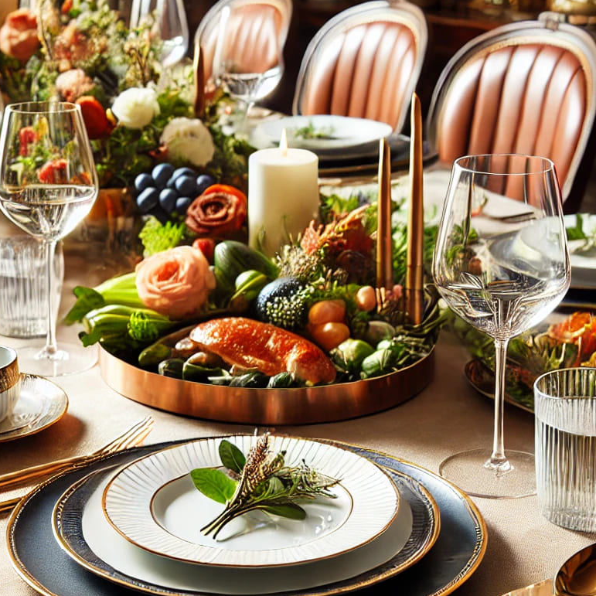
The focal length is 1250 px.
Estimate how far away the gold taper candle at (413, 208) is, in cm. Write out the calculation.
Edge pixels: (419, 98), (413, 324)
True size ~ 22.4 cm
Apparent size = sqrt((419 - 413)**2 + (324 - 98)**2) = 226 px
Depth = focal length * true size / apparent size = 1250 * 22.4 / 226 = 123.9 cm
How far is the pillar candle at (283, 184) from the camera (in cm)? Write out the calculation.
Edge pixels: (284, 129), (283, 244)
True size ~ 13.0 cm
Apparent size = sqrt((284 - 283)**2 + (244 - 129)**2) = 115 px
Depth = focal length * true size / apparent size = 1250 * 13.0 / 115 = 141.3 cm
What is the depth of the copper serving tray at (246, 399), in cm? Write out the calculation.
Edge pixels: (99, 372), (433, 379)
True size ~ 30.6 cm
Apparent size = sqrt((433 - 99)**2 + (379 - 372)**2) = 334 px
Depth = focal length * true size / apparent size = 1250 * 30.6 / 334 = 114.5 cm
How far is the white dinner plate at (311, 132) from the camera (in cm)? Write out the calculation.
Edge pixels: (251, 132), (391, 132)
True size ~ 26.5 cm
Apparent size = 391 - 251 = 140 px
Depth = focal length * true size / apparent size = 1250 * 26.5 / 140 = 236.6 cm
